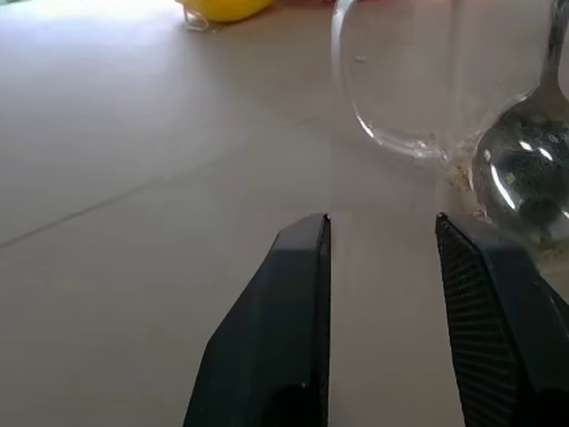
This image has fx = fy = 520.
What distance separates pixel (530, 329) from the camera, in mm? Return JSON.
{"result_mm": 62}
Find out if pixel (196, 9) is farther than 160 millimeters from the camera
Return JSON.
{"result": true}
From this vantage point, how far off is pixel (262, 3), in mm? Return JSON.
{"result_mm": 351}
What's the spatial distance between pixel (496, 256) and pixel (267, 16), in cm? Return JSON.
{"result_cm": 33.0}
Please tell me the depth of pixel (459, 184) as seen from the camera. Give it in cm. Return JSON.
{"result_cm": 16.3}
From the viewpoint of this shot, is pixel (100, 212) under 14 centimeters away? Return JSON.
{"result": false}
